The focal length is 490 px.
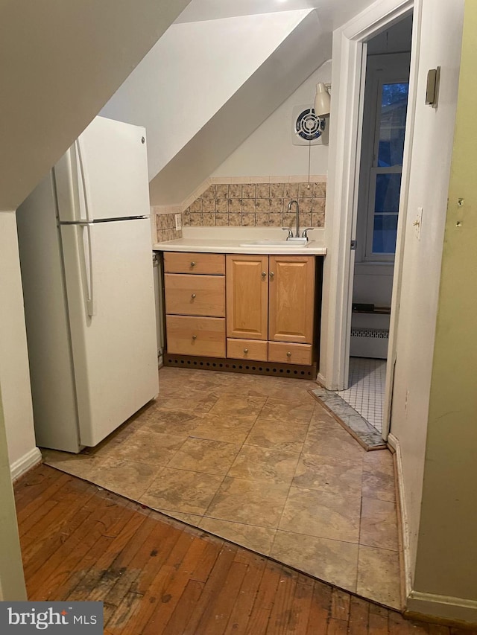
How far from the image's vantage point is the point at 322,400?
3002mm

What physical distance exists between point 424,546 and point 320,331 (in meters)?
2.00

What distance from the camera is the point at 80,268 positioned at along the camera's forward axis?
2.21 meters

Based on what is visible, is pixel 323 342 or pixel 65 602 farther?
pixel 323 342

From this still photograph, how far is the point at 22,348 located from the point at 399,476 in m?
1.73

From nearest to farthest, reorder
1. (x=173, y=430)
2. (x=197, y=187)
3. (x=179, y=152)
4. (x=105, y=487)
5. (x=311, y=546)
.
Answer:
(x=311, y=546) < (x=105, y=487) < (x=173, y=430) < (x=179, y=152) < (x=197, y=187)

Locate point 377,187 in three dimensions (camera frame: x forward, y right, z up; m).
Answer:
(4.07, 1.15, 1.08)

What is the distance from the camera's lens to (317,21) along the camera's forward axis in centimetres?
274

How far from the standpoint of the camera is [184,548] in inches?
69.5

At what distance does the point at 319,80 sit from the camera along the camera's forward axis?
3449 mm

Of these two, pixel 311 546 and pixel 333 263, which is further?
pixel 333 263

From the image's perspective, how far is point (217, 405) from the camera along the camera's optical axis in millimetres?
2961

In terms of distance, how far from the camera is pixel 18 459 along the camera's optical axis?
2193 millimetres

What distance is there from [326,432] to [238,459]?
54cm

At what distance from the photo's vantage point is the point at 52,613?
1417mm

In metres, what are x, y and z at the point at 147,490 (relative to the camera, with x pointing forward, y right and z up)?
(2.10, -0.39, -0.74)

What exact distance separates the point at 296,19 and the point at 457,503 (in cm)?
255

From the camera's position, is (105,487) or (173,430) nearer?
(105,487)

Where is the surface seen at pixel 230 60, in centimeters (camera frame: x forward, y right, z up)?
(289, -5, 151)

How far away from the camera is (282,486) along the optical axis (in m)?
2.13

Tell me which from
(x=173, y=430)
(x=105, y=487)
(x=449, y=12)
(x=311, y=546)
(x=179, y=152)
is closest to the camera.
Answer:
(x=449, y=12)

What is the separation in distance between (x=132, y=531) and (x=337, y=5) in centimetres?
266

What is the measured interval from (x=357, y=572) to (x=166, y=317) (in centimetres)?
228
